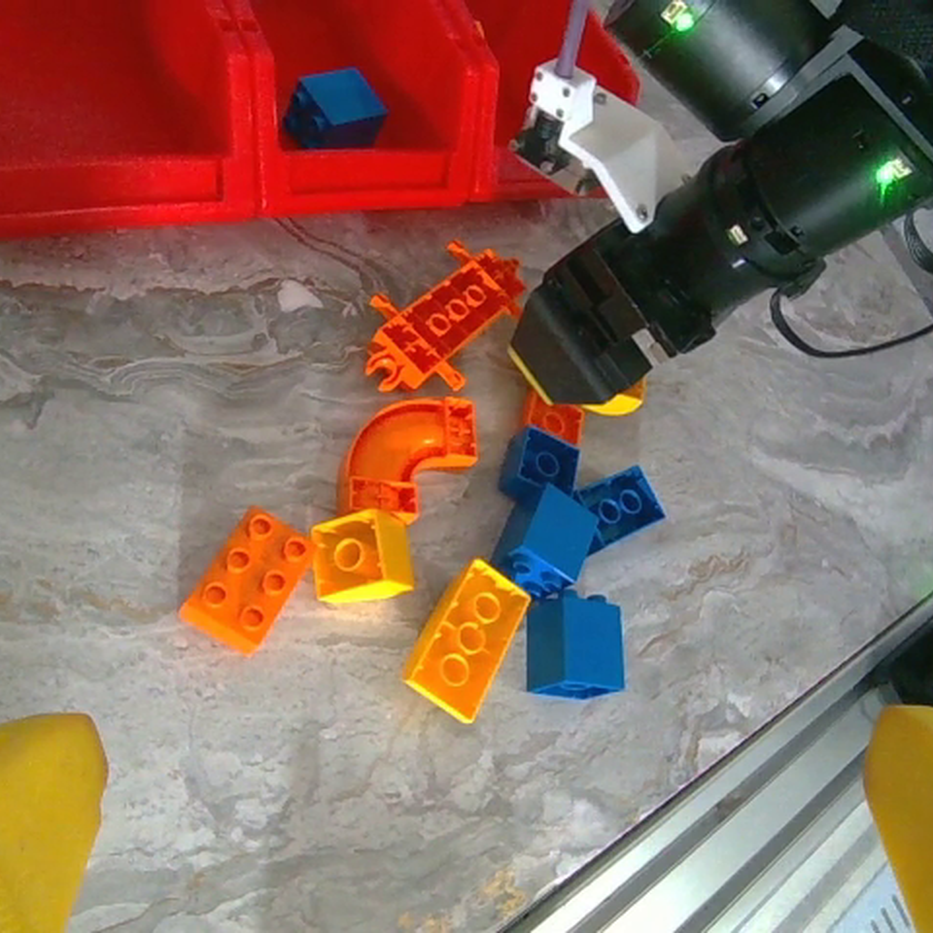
If the orange brick at (263,558) and the yellow lego at (467,636) swapped places, which way would the orange brick at (263,558) have to move across the image, right or left? -> right
For the orange brick at (263,558) to come early in a sideways sweep across the picture, which side should the sweep start on, left or right? -> left
